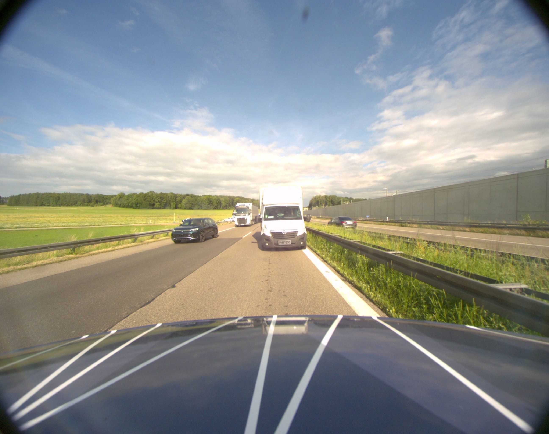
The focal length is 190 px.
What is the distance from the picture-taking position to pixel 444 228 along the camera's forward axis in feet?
70.1

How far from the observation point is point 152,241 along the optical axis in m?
14.2

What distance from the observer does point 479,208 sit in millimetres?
23500

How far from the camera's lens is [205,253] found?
908cm

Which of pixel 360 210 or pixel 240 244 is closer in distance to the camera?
pixel 240 244

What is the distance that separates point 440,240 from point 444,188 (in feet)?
72.8

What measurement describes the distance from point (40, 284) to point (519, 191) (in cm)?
3481

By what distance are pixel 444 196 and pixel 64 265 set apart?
39534mm

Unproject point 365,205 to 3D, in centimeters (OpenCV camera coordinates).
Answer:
(2470, -372, 5269)

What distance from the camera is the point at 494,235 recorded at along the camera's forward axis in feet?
49.9

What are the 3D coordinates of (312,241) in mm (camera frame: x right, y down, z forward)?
(1922, 1146, 10067)

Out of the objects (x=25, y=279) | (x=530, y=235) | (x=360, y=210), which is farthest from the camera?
(x=360, y=210)

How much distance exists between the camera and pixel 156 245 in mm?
12609

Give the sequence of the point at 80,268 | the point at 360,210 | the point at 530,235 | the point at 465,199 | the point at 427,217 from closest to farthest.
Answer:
the point at 80,268 → the point at 530,235 → the point at 465,199 → the point at 427,217 → the point at 360,210

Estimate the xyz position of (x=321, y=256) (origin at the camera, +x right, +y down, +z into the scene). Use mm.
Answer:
(1729, 1424, 7273)

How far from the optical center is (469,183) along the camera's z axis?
24.7 metres

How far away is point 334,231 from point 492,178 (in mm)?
24818

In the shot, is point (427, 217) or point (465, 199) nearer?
point (465, 199)

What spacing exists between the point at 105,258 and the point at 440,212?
126 ft

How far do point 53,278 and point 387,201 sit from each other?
48787 millimetres

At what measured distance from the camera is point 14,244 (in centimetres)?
2479

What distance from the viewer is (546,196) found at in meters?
17.7

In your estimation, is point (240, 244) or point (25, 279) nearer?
point (25, 279)
